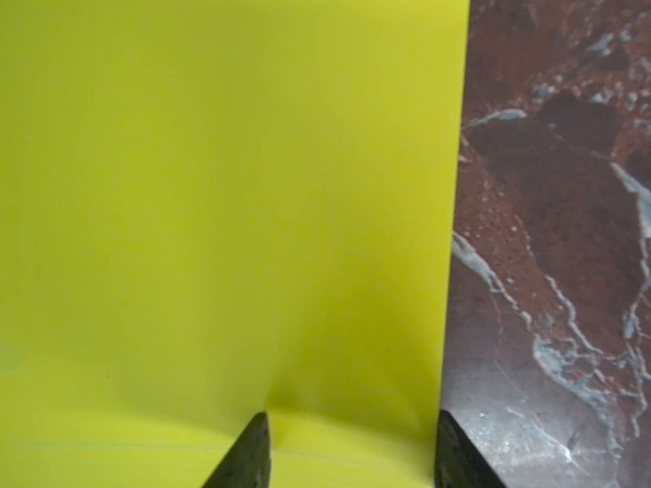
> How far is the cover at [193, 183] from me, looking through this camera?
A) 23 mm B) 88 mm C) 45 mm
B
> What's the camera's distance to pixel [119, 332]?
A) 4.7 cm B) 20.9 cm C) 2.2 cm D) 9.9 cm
D
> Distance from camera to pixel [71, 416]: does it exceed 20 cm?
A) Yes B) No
B
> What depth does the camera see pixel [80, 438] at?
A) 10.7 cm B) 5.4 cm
A
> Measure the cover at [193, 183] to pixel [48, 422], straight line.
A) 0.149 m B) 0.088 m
B
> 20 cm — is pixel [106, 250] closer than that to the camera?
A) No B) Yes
B
